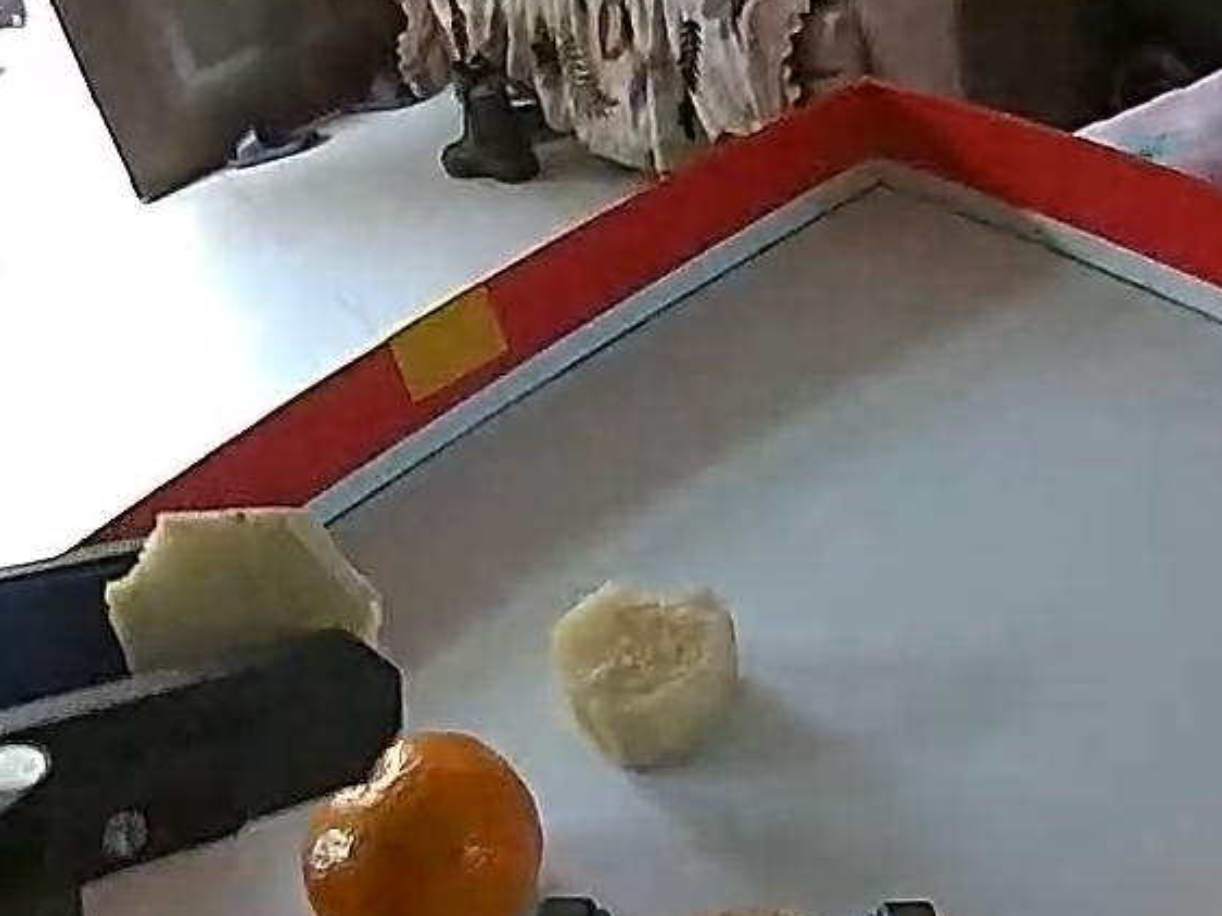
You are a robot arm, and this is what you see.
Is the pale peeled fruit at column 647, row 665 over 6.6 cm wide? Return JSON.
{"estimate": false}
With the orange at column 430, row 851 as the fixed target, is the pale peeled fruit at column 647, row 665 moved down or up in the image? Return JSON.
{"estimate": "down"}
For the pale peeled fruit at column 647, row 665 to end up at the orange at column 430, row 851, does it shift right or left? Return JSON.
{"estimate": "left"}
